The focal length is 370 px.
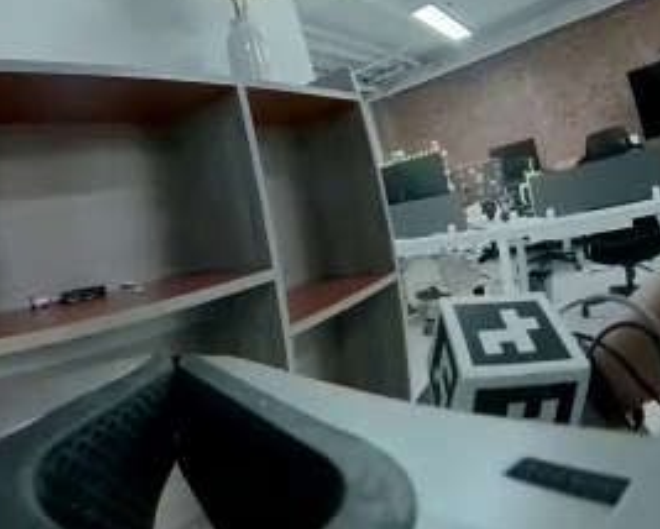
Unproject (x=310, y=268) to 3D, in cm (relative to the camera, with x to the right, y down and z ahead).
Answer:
(-3.3, 0.7, 67.7)

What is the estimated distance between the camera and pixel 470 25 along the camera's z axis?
15.966 feet

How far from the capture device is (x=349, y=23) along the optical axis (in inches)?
148.60

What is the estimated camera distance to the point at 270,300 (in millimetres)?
430

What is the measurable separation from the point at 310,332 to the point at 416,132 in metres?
5.988

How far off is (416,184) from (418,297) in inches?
44.74

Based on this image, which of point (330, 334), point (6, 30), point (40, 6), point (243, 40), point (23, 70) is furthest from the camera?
point (330, 334)

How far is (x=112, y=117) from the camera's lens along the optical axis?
1.178 ft

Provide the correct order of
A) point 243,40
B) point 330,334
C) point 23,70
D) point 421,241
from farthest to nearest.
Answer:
point 421,241 > point 330,334 > point 243,40 > point 23,70

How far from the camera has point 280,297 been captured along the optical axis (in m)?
0.424

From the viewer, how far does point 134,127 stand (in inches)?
15.83

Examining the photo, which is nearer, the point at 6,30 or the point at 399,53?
the point at 6,30

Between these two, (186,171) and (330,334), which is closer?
(186,171)

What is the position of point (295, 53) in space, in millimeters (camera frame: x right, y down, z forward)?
(-46, -426, 698)

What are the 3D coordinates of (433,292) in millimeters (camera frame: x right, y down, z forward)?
(923, 260, 3591)

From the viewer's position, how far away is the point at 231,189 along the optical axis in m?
0.428

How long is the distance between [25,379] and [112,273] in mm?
153

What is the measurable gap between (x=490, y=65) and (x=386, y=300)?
6084 millimetres

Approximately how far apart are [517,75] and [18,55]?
6.396 meters

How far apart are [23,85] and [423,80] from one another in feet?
20.450

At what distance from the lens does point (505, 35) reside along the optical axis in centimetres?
503.0

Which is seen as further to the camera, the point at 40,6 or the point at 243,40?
the point at 243,40

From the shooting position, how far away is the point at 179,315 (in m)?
0.438
